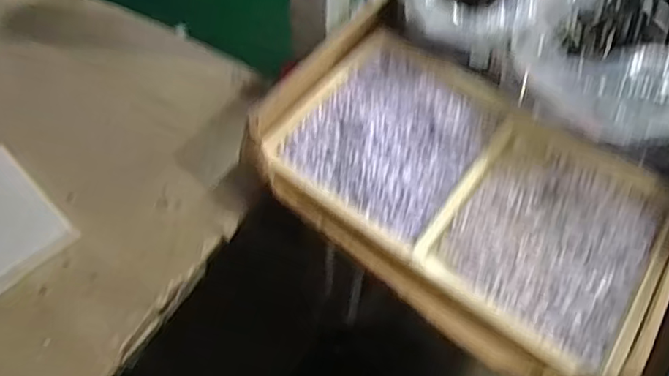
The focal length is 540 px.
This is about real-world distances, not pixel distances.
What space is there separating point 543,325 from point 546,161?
0.155 meters

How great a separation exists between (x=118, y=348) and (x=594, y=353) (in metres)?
0.348

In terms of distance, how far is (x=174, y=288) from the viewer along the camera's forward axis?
0.437 meters

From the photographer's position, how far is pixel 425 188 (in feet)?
1.526

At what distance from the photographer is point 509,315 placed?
0.414 meters

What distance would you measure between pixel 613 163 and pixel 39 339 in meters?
0.491

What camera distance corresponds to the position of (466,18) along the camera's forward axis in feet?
1.511

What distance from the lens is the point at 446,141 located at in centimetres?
49.1

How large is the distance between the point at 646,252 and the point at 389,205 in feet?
0.699

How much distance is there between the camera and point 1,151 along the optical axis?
483mm

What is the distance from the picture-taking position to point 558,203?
0.463m

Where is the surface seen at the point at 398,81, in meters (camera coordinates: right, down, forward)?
(0.062, -0.102, 0.513)

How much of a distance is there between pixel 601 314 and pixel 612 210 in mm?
92

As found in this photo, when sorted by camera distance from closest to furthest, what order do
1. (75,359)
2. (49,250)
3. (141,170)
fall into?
(75,359) → (49,250) → (141,170)

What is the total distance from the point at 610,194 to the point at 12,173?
51.4cm

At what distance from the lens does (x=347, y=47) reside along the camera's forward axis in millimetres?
516

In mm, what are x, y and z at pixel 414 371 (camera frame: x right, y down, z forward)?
(126, 283, 855)

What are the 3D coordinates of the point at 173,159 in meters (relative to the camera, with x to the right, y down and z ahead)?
(-0.145, -0.027, 0.500)

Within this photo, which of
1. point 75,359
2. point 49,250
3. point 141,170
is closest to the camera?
point 75,359

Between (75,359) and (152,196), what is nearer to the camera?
(75,359)

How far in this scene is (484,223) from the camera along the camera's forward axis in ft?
1.493

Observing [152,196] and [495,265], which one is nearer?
[495,265]

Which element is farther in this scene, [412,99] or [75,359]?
[412,99]
